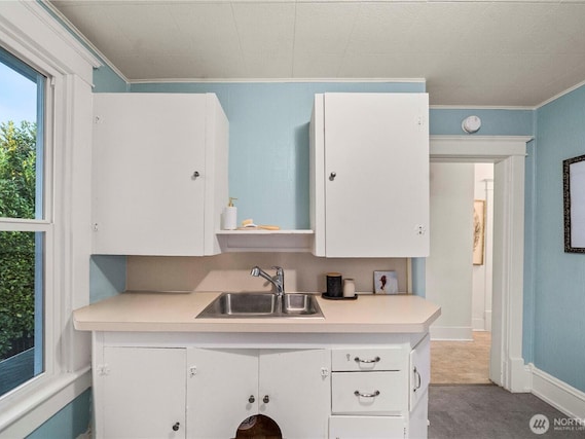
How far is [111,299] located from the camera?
187 cm

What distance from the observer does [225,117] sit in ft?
6.78

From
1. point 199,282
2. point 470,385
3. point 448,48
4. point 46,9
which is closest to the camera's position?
point 46,9

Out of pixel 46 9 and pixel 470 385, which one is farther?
pixel 470 385

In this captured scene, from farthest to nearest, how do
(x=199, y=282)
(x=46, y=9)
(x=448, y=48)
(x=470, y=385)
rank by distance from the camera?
(x=470, y=385) → (x=199, y=282) → (x=448, y=48) → (x=46, y=9)

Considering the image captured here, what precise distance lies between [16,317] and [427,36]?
7.63 feet

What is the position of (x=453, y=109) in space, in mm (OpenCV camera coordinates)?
(1300, -885, 2574)

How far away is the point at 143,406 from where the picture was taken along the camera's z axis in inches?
57.7

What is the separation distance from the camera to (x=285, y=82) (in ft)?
7.03

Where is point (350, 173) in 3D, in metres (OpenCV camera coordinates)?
(0.32, -0.26, 1.78)

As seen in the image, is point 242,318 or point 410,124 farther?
point 410,124

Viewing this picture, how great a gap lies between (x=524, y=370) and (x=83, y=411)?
3066 millimetres

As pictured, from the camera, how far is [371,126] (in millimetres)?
1784

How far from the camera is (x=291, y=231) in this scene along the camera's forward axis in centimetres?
184

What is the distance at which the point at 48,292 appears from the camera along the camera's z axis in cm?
150

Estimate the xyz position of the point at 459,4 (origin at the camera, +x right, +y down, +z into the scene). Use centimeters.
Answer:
(74, -95, 142)

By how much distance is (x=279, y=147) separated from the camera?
7.04 feet

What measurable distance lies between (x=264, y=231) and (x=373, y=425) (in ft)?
3.60

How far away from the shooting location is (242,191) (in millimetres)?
2143

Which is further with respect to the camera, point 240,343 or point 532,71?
point 532,71

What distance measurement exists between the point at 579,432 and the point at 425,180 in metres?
1.92

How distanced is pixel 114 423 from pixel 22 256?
0.85 meters

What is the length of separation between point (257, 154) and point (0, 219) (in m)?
1.34
